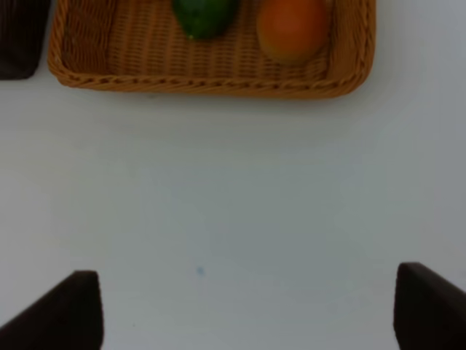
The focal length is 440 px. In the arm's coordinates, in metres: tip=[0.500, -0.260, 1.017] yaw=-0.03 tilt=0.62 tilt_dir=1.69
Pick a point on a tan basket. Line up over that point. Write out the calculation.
Tan basket: at (204, 84)
Going straight down, the gripper lands at: (270, 280)
Offset right in the picture ≈ -0.051 m
Offset up in the picture ≈ 0.169 m
Picture right, in the arm's axes = (cos(yaw), sin(yaw)) = (cos(-0.03), sin(-0.03)) = (1.000, -0.030)
Picture up, in the arm's axes = (-sin(yaw), cos(yaw)) = (0.030, 1.000)
Move = offset right * picture right + offset up * picture up = -0.051 * (1.000, -0.030) + 0.169 * (0.030, 1.000) = (-0.046, 0.171) m
New position = tip + move = (0.500, -0.260) + (-0.046, 0.171) = (0.454, -0.089) m
Distance to move = sqrt((-0.046)^2 + 0.171^2) = 0.177 m
Already lined up (within 0.02 m)? 0.177 >= 0.02, so no
